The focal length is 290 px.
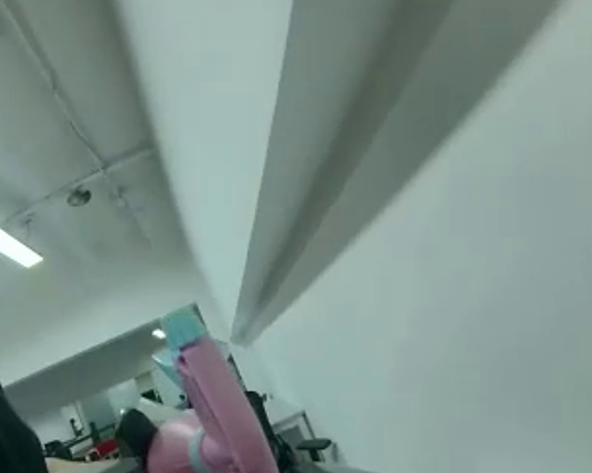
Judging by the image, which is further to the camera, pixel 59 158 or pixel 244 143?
pixel 59 158

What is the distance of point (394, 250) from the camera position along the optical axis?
0.544 metres

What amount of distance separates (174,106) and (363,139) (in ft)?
2.371

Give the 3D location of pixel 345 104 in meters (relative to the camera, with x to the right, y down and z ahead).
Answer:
(0.082, -0.208, 0.483)

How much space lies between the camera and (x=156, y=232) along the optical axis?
3.203 m

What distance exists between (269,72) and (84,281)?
140.92 inches

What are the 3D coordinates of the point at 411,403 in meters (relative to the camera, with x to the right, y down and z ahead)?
(0.280, 0.352, 0.596)

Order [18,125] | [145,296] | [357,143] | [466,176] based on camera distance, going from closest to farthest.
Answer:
[466,176]
[357,143]
[18,125]
[145,296]

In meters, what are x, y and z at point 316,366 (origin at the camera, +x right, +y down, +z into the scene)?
(0.101, 0.512, 1.120)

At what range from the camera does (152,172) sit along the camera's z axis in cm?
244.8

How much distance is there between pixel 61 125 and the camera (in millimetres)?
1720

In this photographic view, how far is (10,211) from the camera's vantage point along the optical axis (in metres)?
1.810

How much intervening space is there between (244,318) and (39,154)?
199.8cm

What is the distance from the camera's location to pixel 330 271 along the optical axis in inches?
30.96

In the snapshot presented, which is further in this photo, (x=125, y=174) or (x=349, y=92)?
(x=125, y=174)

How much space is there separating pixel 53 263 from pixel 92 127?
1932mm

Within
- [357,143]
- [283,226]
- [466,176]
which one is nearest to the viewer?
[466,176]

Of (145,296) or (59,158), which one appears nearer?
(59,158)

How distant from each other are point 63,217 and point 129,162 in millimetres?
904

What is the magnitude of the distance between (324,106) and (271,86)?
101mm

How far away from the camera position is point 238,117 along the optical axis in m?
0.519

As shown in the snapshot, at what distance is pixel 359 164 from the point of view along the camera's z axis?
55.7cm

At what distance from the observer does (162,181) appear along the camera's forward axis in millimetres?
2613
